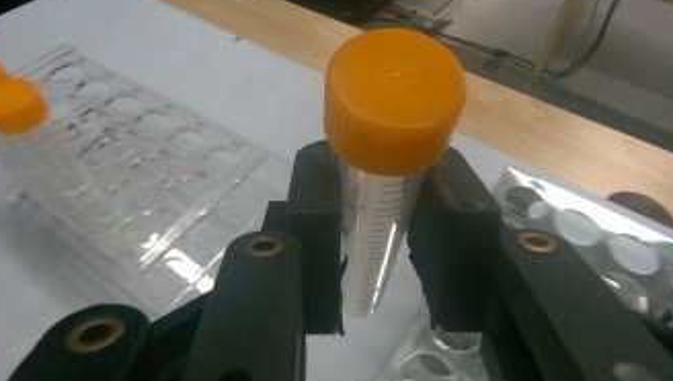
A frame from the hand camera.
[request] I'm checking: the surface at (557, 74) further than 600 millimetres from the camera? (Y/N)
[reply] Y.
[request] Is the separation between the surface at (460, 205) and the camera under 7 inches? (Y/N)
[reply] Y.
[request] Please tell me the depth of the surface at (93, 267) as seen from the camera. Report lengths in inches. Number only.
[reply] 10.0
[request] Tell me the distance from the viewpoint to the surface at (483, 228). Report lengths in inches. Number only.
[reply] 3.0
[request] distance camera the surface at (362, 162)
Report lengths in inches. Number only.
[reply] 2.6
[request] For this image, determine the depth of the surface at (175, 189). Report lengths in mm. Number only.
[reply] 203
